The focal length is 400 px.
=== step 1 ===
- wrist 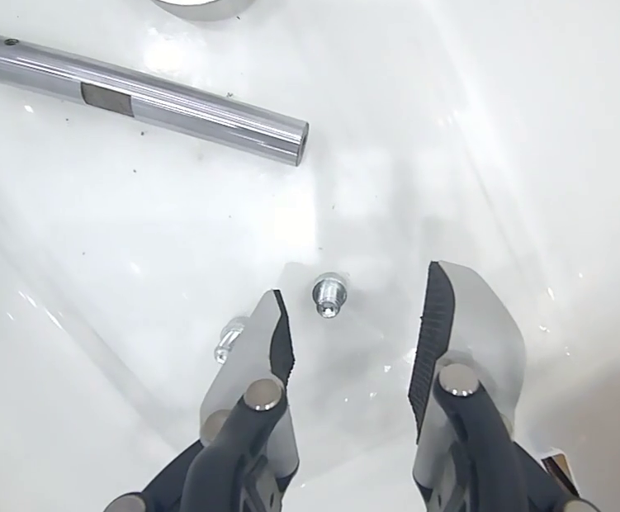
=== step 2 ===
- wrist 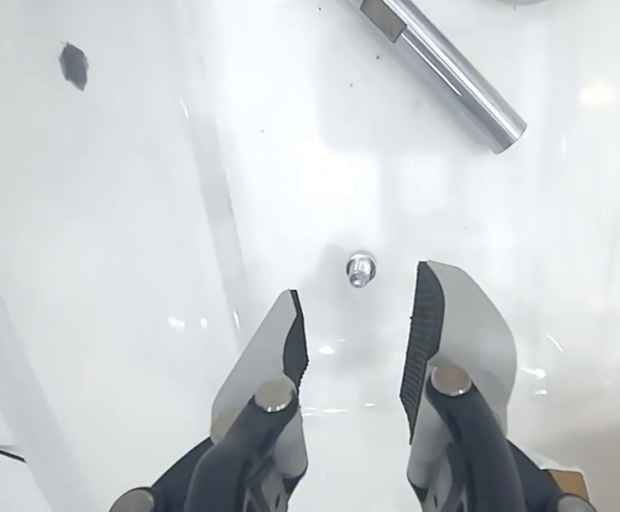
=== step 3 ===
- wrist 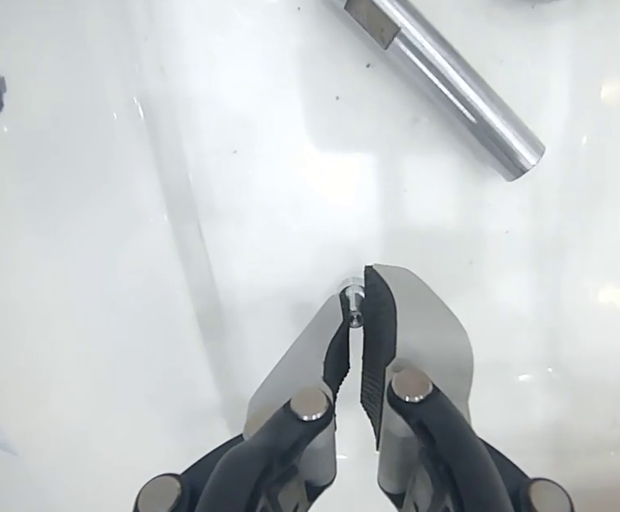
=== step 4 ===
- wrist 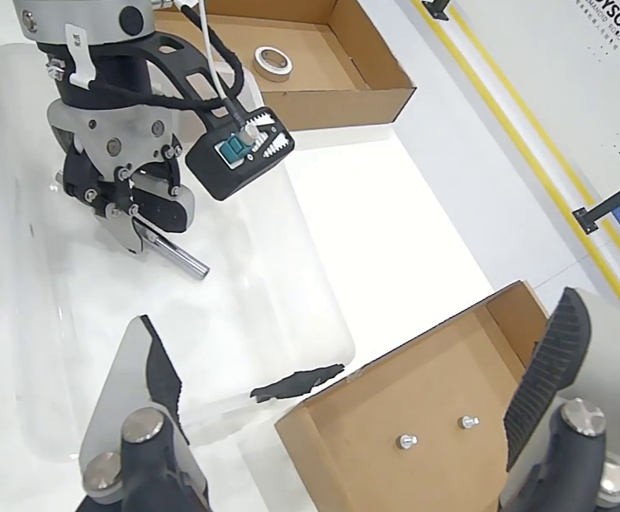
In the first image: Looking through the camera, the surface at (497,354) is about nine centimetres away.
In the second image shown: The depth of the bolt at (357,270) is seventeen centimetres.
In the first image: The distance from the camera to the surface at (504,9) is thirteen centimetres.
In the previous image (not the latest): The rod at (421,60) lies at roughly eleven centimetres from the camera.
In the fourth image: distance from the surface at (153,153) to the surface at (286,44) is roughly thirty-seven centimetres
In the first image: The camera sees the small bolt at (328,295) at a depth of fifteen centimetres.
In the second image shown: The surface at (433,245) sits seventeen centimetres from the camera.
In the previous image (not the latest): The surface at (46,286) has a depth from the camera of eighteen centimetres.
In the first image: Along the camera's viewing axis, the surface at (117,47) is fourteen centimetres out.
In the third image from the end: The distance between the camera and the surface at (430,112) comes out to fifteen centimetres.
